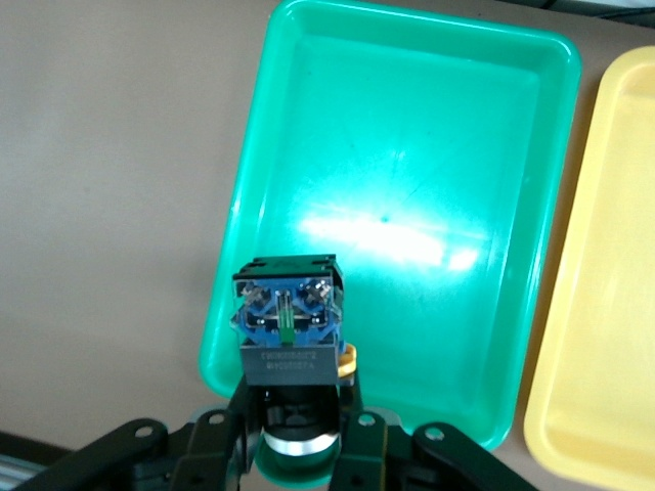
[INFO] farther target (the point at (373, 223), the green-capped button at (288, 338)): the point at (373, 223)
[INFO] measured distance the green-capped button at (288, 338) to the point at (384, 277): 0.219 m
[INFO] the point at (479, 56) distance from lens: 0.329 m
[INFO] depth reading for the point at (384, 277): 0.335 m
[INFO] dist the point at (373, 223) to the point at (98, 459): 0.267 m
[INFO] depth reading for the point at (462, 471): 0.094 m
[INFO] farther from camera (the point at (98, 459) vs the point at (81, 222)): the point at (81, 222)
